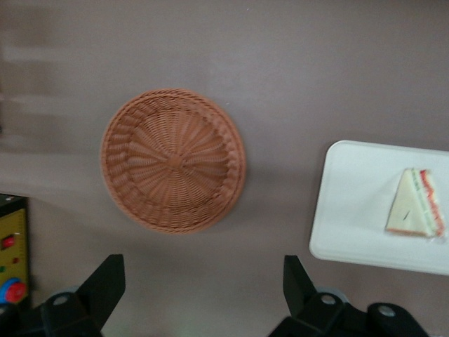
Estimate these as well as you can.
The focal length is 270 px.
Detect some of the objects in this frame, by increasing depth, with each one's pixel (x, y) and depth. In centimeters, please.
white tray: [360, 180], 57.4 cm
brown wicker basket: [172, 161], 58.3 cm
yellow control box: [14, 260], 61.7 cm

